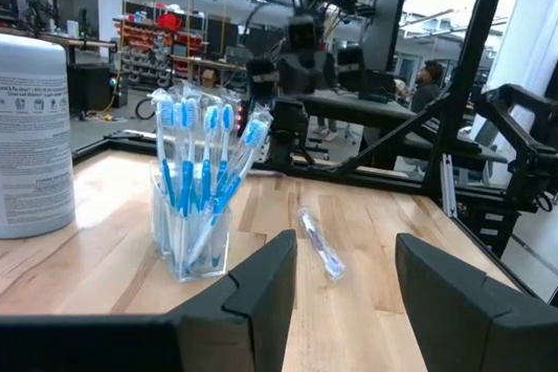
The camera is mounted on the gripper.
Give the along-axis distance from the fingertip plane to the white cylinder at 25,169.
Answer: Something like 19.9 cm.
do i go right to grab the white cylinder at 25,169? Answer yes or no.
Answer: no
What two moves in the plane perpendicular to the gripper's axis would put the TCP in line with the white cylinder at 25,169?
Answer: Move the gripper 27.9 cm left and 3.5 cm down.
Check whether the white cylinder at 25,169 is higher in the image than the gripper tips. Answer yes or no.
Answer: Yes.
